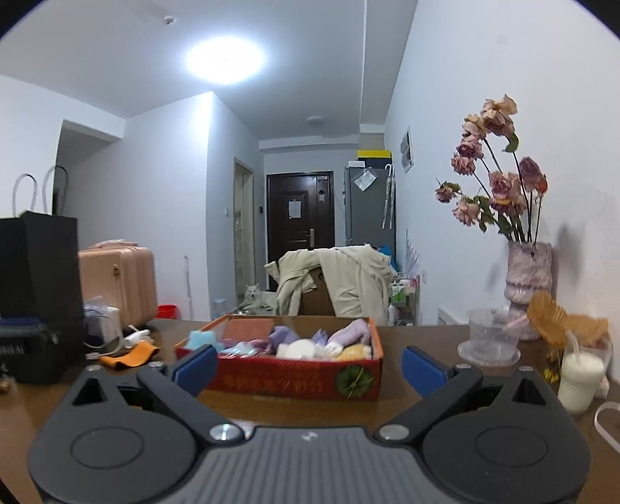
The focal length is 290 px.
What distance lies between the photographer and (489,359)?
482 millimetres

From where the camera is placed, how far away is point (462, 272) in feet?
4.014

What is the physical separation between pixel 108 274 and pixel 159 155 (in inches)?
112.25

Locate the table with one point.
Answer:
[419,341]

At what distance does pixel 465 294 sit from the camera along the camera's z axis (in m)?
1.179

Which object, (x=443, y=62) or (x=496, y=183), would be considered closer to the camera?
(x=496, y=183)

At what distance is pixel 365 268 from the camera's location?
4.092ft

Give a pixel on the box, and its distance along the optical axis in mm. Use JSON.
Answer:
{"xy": [295, 378], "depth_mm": 403}

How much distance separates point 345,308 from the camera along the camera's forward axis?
4.088 feet

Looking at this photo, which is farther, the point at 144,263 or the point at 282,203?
the point at 282,203

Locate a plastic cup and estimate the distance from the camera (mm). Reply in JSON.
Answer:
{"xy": [490, 333], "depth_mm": 476}

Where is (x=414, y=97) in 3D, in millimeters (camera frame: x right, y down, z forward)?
(769, -1376, 1756)

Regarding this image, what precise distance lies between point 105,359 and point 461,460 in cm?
63.9

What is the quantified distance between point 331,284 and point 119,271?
87.6 cm

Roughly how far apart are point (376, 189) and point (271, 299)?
2146 millimetres

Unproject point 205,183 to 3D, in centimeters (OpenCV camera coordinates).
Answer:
(-112.6, -102.7, 279.2)

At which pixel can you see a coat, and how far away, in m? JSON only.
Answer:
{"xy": [345, 279], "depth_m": 1.273}

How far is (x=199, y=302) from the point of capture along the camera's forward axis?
2969 millimetres

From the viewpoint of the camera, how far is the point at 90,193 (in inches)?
116.57

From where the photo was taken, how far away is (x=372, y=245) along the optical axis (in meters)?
3.139

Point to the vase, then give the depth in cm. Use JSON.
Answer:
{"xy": [529, 283], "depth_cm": 52.9}

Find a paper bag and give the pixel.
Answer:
[37,295]

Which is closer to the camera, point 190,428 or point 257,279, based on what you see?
point 190,428
